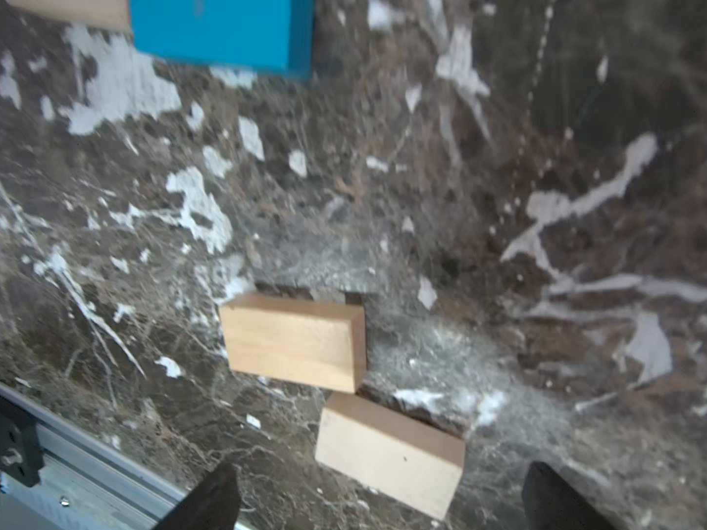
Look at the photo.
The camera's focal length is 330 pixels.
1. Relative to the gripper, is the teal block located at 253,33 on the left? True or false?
True
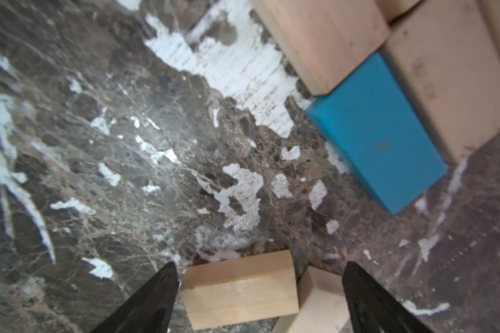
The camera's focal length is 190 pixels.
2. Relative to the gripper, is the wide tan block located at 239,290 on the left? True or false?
True
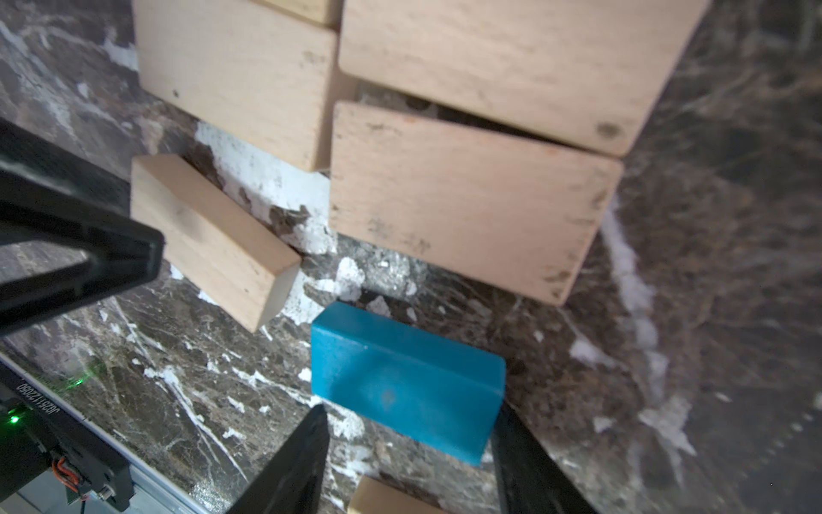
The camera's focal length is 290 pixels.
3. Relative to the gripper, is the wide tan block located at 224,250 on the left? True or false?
True
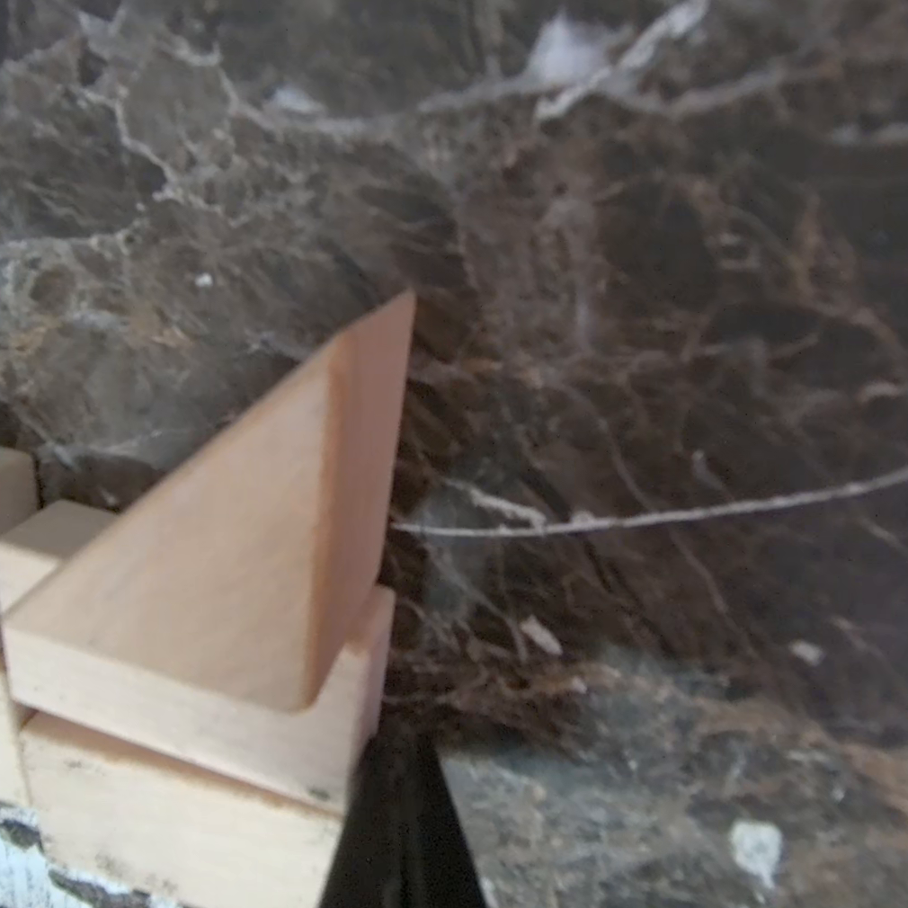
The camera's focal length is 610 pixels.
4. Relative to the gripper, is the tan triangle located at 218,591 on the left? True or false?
True
